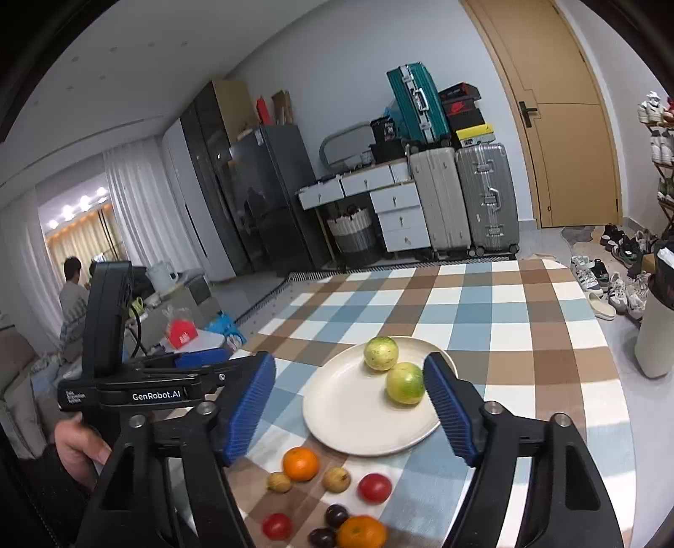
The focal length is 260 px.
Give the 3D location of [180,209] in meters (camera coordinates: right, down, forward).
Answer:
(-2.334, -1.145, 2.895)

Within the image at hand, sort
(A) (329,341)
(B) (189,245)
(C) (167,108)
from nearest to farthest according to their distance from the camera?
(A) (329,341) → (C) (167,108) → (B) (189,245)

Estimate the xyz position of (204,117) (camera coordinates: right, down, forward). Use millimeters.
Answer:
(-1608, -1935, 2041)

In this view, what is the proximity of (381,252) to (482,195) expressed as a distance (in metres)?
0.966

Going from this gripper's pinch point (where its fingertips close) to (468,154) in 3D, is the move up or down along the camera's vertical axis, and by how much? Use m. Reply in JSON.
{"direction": "up", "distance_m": 0.905}

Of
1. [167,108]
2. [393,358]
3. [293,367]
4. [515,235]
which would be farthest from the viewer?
[167,108]

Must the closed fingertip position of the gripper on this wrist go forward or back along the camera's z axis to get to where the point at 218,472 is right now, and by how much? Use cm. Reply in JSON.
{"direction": "back", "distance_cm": 7.7}

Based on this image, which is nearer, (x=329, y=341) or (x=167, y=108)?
(x=329, y=341)

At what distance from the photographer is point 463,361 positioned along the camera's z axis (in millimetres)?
328

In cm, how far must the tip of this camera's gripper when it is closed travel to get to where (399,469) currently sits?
18.0

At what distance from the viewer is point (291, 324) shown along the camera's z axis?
0.590 metres

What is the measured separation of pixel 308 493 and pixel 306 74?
9.497 feet

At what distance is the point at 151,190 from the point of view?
2.540 metres

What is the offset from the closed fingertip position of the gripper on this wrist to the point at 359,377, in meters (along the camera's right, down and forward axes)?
(0.014, 0.088, 0.234)

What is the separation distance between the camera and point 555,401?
0.678 feet

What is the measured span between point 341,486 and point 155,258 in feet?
11.985

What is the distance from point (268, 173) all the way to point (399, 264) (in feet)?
4.497

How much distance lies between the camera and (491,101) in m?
1.402

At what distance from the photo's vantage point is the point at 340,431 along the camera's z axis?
0.285 meters

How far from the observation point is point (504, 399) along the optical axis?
0.246 metres

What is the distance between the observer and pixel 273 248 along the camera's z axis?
2.453 metres

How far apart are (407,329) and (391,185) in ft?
5.009

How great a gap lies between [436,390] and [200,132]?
3258mm

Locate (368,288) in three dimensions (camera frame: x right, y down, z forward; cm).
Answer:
(4.8, -0.7, 63.7)

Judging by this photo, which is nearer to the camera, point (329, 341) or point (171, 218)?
point (329, 341)

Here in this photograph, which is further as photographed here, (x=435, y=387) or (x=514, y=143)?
(x=514, y=143)

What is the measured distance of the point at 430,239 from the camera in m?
1.787
